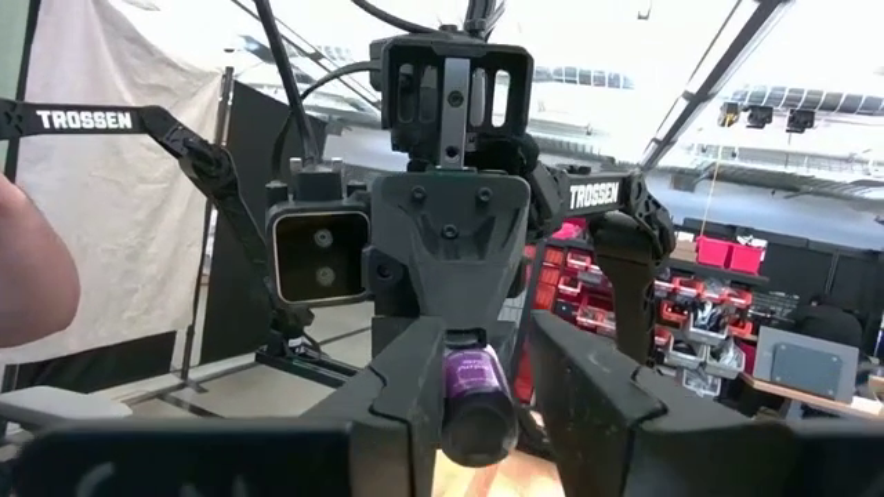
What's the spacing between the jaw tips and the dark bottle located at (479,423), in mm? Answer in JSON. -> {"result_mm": 22}
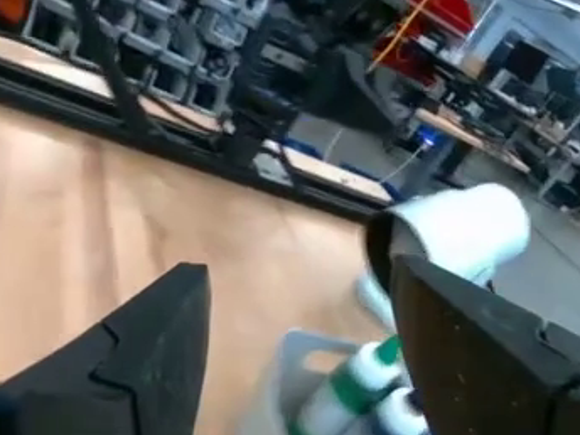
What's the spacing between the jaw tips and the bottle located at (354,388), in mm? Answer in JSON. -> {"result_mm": 267}
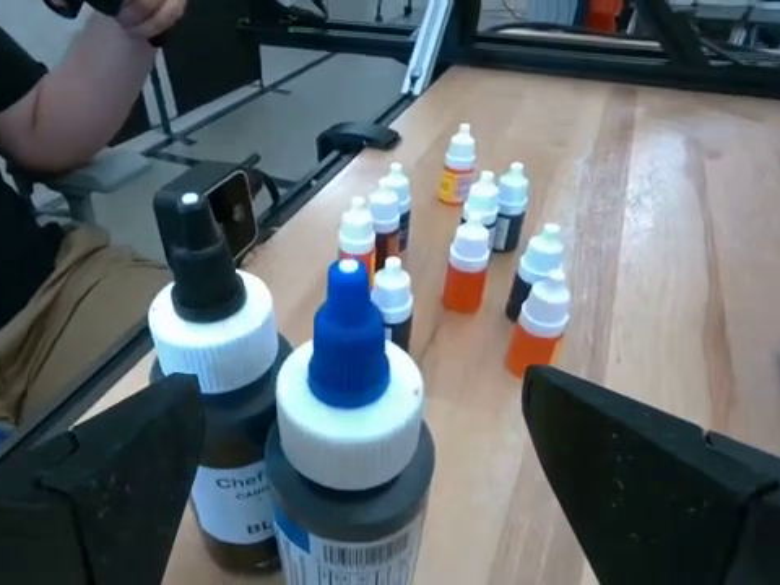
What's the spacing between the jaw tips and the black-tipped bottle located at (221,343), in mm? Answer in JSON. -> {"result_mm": 31}
